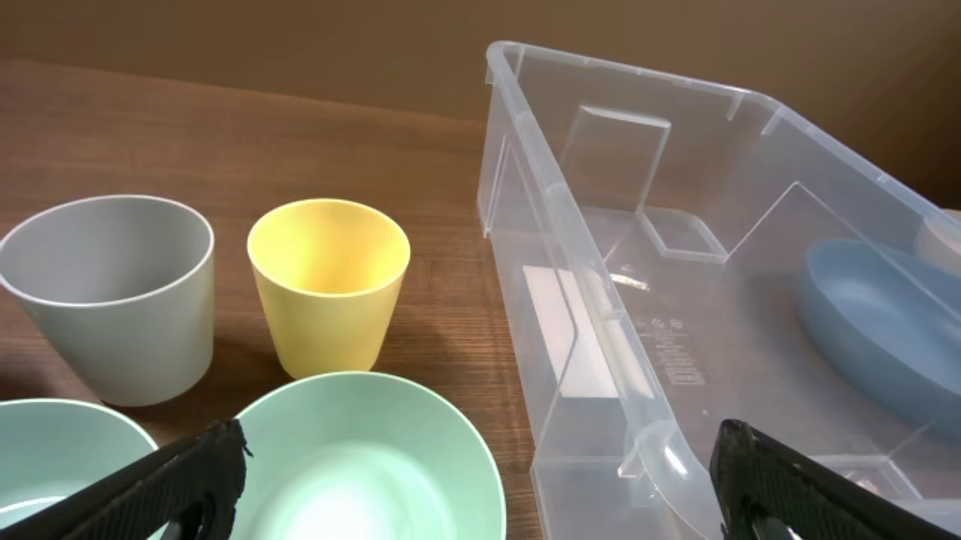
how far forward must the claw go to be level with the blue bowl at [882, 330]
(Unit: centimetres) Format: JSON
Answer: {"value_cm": 21.1}
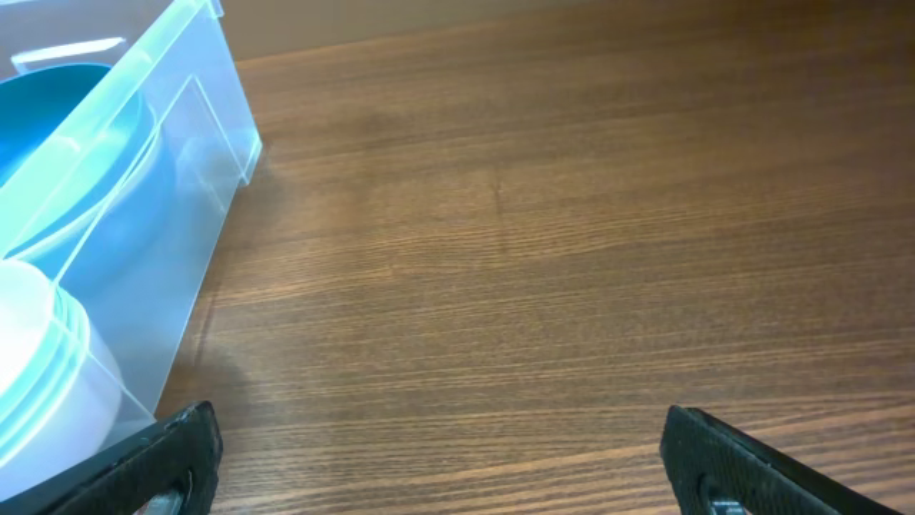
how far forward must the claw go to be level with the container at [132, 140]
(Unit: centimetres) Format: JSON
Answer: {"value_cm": 16.1}
